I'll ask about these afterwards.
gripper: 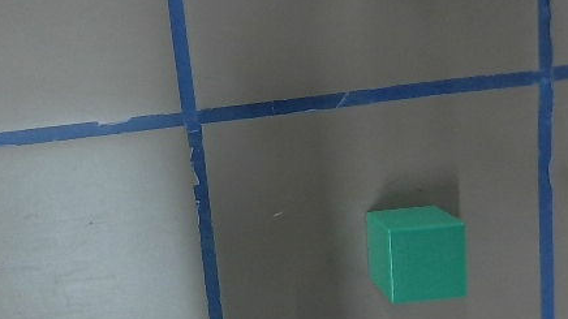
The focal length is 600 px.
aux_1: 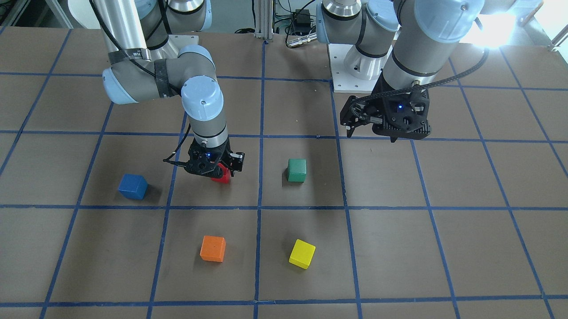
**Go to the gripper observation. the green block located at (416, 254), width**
My estimate is 6.7 cm.

